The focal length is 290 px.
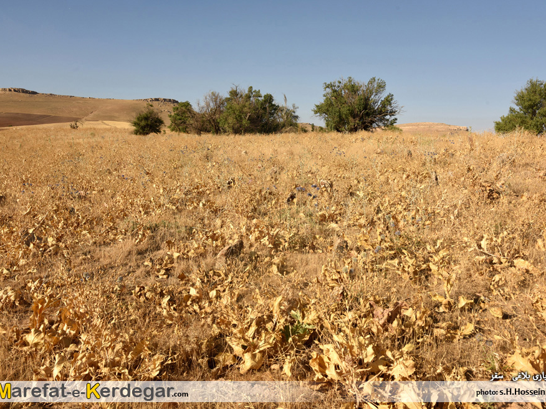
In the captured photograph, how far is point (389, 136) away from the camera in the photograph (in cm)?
1111

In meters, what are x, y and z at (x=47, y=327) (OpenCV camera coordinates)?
(-1.81, 0.98, 2.33)

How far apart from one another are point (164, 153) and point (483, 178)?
805 centimetres

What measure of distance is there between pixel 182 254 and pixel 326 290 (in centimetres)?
183

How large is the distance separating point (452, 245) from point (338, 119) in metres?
17.0

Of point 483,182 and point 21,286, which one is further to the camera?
point 483,182

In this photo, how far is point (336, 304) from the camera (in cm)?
240

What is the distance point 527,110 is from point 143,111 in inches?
1054

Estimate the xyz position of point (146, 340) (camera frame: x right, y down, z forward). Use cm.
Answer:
(-91, 98, 209)

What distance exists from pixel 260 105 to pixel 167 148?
51.9ft

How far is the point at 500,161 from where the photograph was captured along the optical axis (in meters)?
6.11

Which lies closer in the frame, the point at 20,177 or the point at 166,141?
the point at 20,177

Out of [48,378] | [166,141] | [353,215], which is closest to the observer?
[48,378]

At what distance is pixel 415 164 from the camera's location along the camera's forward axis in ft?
20.7

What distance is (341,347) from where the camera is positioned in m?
1.88

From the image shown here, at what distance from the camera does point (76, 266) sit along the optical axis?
3.34m

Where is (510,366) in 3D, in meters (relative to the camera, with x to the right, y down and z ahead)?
(1.43, 0.98, 1.74)

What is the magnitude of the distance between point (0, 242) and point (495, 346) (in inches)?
205

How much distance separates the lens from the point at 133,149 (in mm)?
9764

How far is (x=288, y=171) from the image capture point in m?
6.56

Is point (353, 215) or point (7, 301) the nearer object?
point (7, 301)

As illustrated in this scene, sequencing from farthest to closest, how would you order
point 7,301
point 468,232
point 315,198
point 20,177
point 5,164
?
point 5,164, point 20,177, point 315,198, point 468,232, point 7,301

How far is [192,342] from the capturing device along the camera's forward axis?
7.32ft
